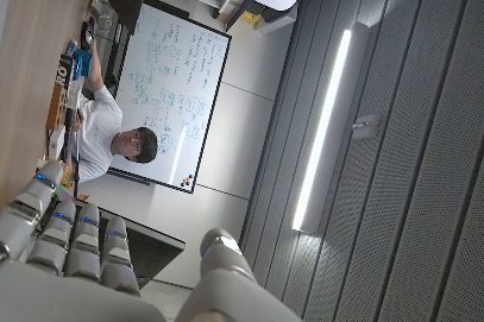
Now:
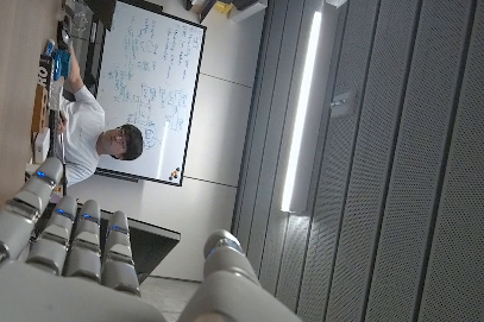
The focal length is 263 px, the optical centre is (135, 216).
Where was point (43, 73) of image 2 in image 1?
[63, 72]
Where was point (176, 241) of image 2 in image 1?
[180, 250]
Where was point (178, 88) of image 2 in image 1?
[198, 95]
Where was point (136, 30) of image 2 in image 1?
[160, 34]
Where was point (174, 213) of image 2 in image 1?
[182, 220]
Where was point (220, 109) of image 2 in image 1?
[239, 120]
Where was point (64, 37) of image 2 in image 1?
[88, 38]
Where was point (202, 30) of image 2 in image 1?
[227, 39]
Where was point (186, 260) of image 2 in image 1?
[191, 268]
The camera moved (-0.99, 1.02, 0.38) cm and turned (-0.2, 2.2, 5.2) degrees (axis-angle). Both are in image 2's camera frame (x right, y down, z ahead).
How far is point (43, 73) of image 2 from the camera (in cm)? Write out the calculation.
In image 1: (63, 72)
Lens distortion: small, but non-square pixels can throw off triangulation
Depth: about 66.9 cm
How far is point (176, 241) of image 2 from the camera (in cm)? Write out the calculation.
In image 1: (180, 250)
Lens distortion: small
Without the rotation = (180, 250) rotated by (0.2, -2.2, -5.2) degrees = (172, 245)
Parallax in x = 172 - 176 = -4 px, too small to triangulate
Depth: about 84.5 cm
